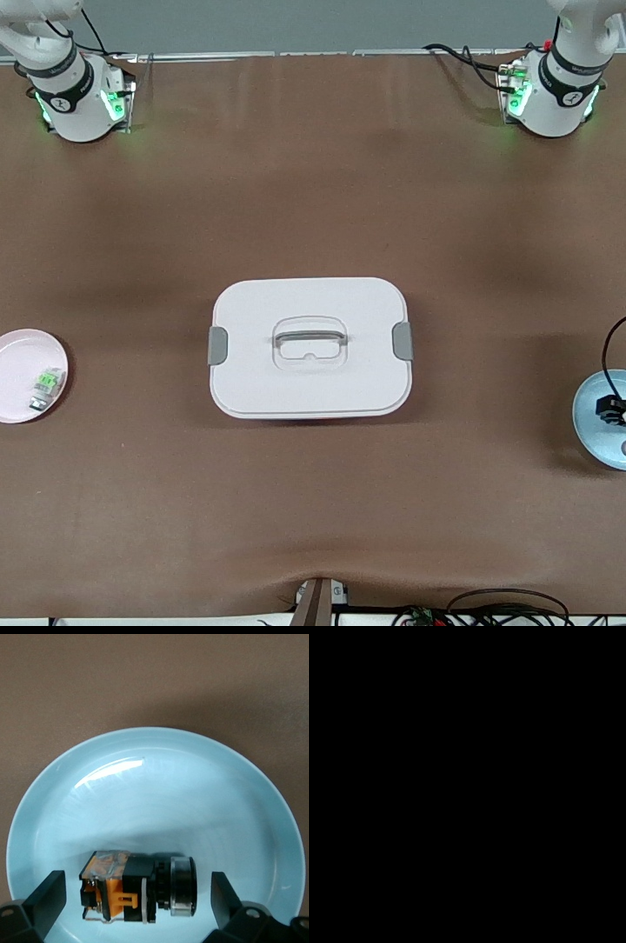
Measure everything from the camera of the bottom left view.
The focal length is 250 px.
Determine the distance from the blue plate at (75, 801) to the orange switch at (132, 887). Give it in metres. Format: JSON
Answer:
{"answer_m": 0.065}
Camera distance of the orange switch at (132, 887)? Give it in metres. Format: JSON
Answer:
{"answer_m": 0.137}
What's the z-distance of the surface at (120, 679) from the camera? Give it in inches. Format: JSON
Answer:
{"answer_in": 6.0}
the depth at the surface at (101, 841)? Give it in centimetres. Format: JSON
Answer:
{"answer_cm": 16.6}
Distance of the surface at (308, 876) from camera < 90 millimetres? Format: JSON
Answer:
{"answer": false}
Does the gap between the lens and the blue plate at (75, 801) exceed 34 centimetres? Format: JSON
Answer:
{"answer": false}
